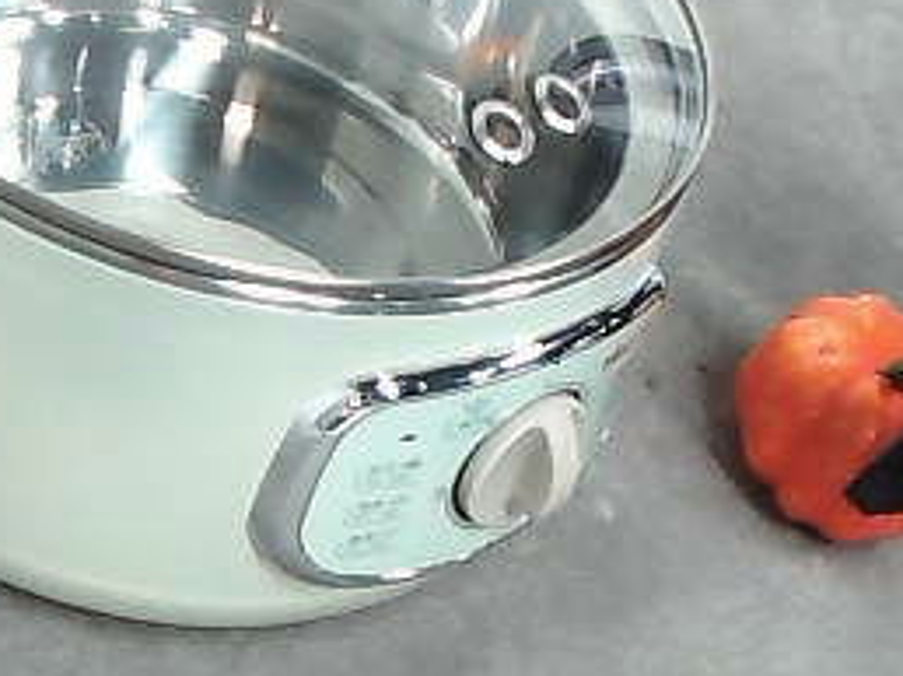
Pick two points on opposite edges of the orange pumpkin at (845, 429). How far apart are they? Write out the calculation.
Actual span ≈ 7.7 cm
Edge pixels: (845, 295), (845, 541)
Apparent span = 541 - 295 = 246 px
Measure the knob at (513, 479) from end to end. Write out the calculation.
Actual span ≈ 3.8 cm
Edge pixels: (470, 523), (582, 412)
Apparent span = √((582 - 470)² + (523 - 412)²) = 158 px
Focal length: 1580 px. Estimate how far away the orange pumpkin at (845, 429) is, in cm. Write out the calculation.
Depth = focal length × actual span / apparent span = 1580 × 7.7 / 246 = 49.5 cm
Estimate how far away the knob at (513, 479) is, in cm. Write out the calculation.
Depth = focal length × actual span / apparent span = 1580 × 3.8 / 158 = 38.0 cm
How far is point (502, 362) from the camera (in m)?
0.35
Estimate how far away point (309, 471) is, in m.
0.35
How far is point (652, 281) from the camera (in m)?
0.39
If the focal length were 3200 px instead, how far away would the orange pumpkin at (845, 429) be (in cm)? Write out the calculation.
Depth = focal length × actual span / apparent span = 3200 × 7.7 / 246 = 100.2 cm
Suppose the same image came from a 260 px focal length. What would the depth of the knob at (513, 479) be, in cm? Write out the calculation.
Depth = focal length × actual span / apparent span = 260 × 3.8 / 158 = 6.3 cm
